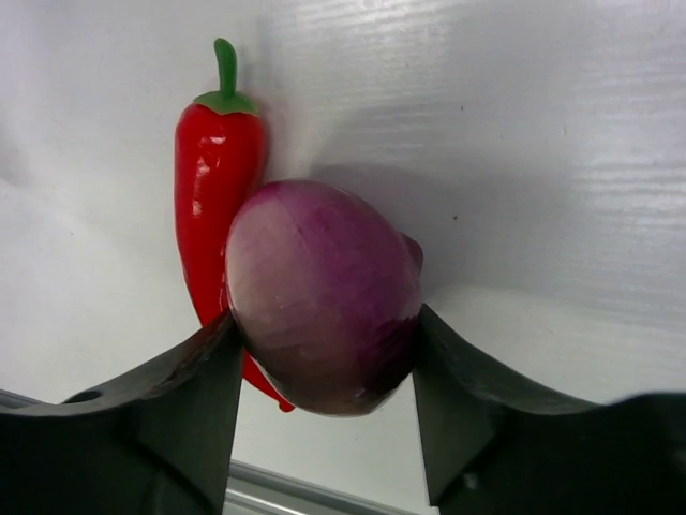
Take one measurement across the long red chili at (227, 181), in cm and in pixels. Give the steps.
Actual span ≈ 3.2 cm
Opposite edges: (175, 181), (261, 181)
Apparent span = 261 − 175 = 86 px
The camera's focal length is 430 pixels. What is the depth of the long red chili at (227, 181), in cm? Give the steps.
Distance = focal length × actual span / apparent span = 430 × 3.2 / 86 = 16.0 cm
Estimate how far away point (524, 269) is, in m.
0.154
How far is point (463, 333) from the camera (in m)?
0.175
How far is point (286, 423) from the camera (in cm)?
24.1
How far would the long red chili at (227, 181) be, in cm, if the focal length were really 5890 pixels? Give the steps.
Distance = focal length × actual span / apparent span = 5890 × 3.2 / 86 = 219.2 cm
